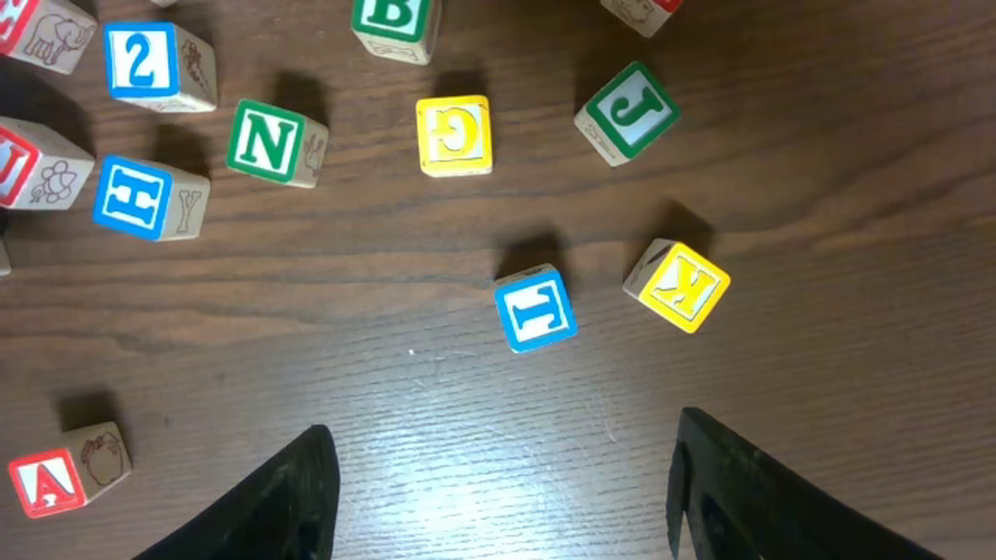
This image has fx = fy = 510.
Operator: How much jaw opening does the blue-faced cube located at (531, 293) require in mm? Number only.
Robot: 30
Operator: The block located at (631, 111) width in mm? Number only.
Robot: 37
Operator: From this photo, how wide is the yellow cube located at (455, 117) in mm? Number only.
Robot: 30
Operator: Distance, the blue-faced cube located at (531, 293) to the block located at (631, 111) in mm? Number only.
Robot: 86
